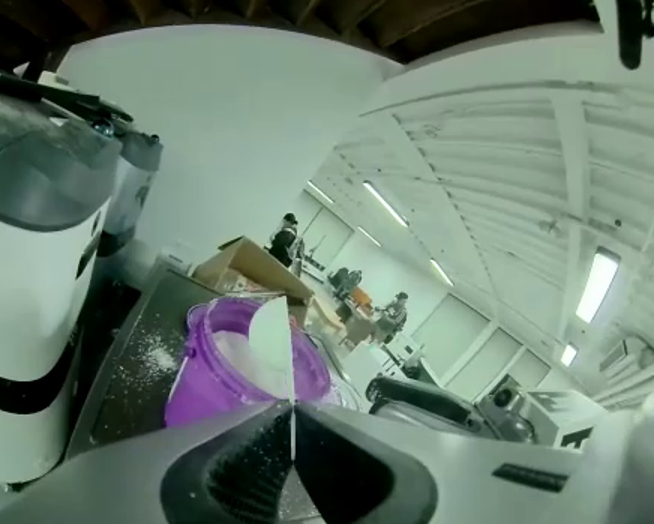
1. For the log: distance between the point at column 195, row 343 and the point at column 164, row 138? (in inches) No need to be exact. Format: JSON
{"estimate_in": 52}
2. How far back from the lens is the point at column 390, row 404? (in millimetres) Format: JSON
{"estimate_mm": 138}
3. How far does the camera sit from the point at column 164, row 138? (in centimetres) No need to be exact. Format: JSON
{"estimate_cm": 98}
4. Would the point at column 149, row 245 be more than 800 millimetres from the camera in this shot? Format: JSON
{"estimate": true}
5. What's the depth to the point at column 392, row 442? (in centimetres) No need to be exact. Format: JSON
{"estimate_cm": 6}
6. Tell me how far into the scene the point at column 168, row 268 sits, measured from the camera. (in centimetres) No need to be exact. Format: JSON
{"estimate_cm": 51}
